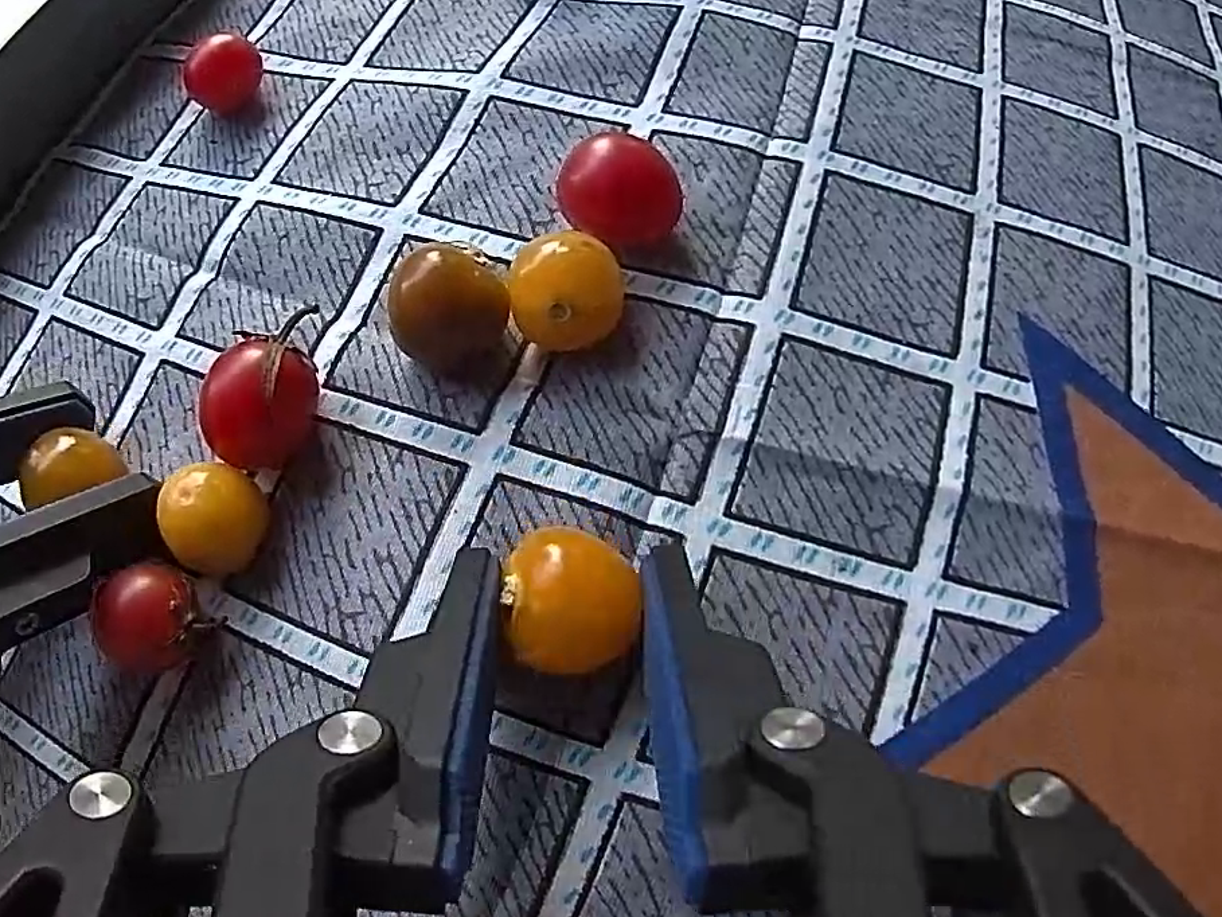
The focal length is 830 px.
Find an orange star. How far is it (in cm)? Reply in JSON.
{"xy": [1201, 690], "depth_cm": 10.8}
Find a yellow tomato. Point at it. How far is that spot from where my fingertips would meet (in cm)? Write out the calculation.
Where the fingertips would meet: pixel (570, 596), depth ~ 12.9 cm
Yellow tomato: pixel (573, 599), depth ~ 11.3 cm
Forward = object depth - fingertip depth = 11.3 - 12.9 = -1.6 cm
Right of the fingertips ~ 0.0 cm
Down from the fingertips ~ -0.4 cm
Distance = sqrt(forward**2 + right**2 + down**2) = sqrt((-1.6)**2 + 0.0**2 + (-0.4)**2) = 1.6 cm
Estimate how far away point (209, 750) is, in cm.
12.3
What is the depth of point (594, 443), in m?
0.144
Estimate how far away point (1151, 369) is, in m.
0.140
